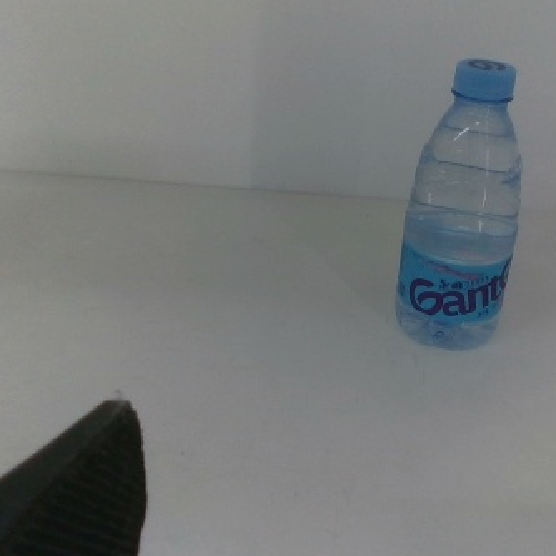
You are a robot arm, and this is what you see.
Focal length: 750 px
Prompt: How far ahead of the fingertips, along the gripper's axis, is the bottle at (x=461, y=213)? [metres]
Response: 0.29

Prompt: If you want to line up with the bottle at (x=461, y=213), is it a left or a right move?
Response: right

